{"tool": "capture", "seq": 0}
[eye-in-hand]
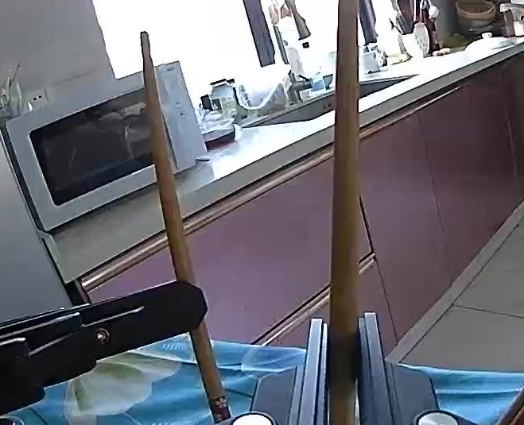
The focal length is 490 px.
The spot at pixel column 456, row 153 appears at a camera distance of 1.6 m.
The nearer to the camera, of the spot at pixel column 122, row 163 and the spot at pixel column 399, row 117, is the spot at pixel column 122, row 163.
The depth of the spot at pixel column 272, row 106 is 1.7 m.
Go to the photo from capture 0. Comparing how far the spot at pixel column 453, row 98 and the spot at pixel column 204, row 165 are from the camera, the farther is the spot at pixel column 453, row 98.
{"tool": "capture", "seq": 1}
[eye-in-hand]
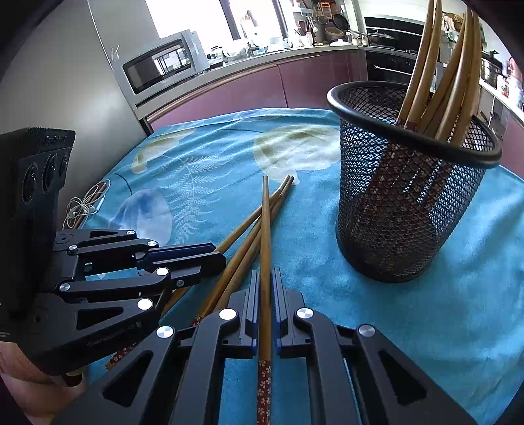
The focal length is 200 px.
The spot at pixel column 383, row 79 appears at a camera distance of 1.4 m.
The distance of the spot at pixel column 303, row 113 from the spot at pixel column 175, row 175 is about 0.2 m.
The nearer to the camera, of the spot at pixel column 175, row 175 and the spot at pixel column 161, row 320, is the spot at pixel column 161, row 320.
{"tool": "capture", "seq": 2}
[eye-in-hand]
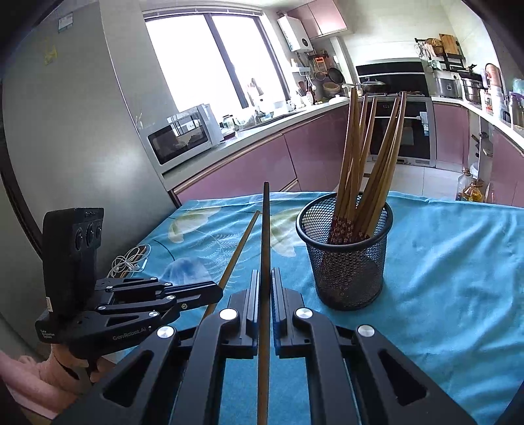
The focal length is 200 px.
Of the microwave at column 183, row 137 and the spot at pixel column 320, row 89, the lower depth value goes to the microwave at column 183, row 137.
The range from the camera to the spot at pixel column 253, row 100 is 1.5 m.
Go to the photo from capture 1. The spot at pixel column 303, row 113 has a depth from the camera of 0.3 m.
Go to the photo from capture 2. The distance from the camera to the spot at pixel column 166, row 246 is 0.4 m.
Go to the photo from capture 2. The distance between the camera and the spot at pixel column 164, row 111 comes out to 1.1 m.
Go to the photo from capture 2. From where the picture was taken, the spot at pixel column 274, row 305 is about 0.1 m away.
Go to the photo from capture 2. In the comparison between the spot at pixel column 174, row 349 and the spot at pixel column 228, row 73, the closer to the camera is the spot at pixel column 174, row 349.
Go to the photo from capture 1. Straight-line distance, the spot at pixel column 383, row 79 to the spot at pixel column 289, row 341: 2.4 m.
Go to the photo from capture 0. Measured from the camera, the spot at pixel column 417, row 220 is 1.4 m away.
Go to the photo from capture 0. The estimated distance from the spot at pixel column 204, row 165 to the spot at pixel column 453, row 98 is 0.9 m.
